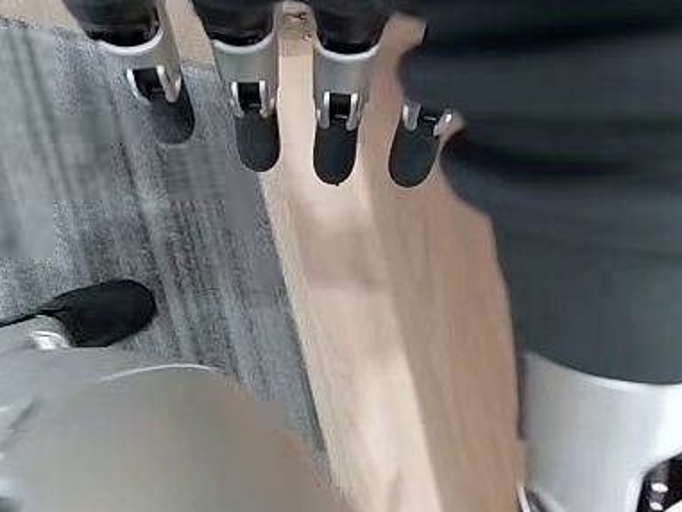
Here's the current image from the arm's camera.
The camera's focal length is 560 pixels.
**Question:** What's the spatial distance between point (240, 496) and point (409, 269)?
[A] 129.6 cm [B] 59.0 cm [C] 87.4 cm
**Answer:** B

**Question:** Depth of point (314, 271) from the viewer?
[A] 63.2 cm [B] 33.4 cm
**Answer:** A

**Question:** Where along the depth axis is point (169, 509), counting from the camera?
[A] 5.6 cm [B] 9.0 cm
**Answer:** B

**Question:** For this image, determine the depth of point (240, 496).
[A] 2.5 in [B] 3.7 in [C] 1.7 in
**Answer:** B

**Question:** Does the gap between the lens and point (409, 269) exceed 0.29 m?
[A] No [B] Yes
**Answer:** B

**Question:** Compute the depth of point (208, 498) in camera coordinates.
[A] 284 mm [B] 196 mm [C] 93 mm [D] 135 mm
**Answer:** C

